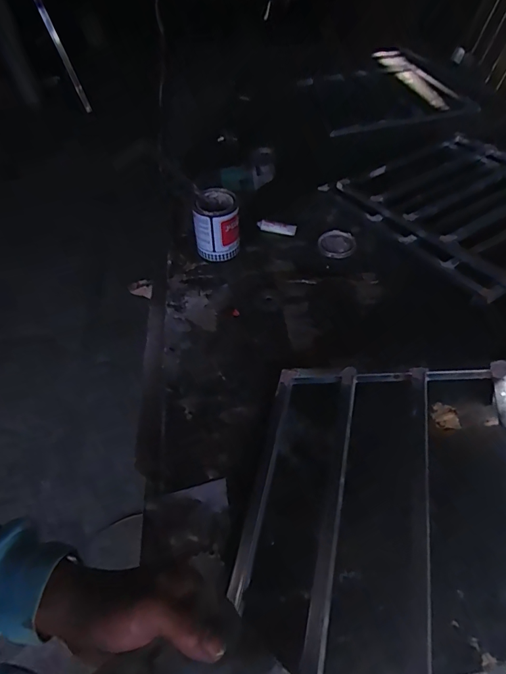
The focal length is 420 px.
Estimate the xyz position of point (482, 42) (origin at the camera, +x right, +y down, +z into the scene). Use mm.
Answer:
(1018, -1306, 1854)

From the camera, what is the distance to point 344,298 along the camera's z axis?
88.3cm

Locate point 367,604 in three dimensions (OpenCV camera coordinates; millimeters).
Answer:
(150, 352, 550)

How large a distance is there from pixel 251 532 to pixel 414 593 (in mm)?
226

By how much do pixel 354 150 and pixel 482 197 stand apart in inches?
18.13

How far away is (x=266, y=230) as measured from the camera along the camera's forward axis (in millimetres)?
1060

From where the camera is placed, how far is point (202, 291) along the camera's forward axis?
93.1cm

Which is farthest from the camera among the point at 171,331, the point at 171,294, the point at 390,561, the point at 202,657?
the point at 171,294

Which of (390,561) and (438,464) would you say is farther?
(438,464)

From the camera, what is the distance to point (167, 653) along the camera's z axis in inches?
11.98

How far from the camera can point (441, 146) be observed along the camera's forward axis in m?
1.252

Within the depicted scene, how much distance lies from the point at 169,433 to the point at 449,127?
4.315 feet

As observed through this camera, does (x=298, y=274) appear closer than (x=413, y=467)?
No

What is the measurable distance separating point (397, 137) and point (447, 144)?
15.7cm

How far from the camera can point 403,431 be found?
2.095ft

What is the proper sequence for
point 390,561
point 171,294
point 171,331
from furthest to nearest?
point 171,294
point 171,331
point 390,561

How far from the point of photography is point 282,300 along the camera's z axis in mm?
891

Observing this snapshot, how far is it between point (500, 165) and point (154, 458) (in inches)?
45.52

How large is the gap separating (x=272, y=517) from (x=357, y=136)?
47.31 inches

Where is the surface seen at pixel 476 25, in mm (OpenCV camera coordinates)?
(989, -1379, 1853)

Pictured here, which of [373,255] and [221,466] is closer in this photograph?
[221,466]

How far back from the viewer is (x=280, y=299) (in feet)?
2.930

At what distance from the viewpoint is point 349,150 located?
133.9 centimetres
